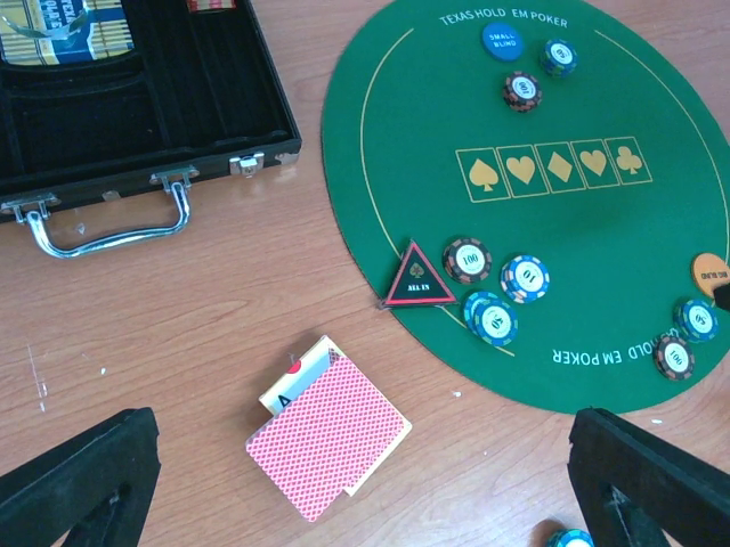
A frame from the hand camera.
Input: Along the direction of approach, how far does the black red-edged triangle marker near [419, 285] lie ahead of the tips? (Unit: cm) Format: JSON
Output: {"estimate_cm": 25.6}
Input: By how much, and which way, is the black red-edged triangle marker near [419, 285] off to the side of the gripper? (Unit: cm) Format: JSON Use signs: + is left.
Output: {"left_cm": -4.5}
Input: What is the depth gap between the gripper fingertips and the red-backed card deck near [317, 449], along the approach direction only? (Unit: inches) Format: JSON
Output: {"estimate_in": 5.8}
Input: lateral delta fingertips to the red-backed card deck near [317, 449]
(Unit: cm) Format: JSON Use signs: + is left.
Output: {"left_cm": 3.0}
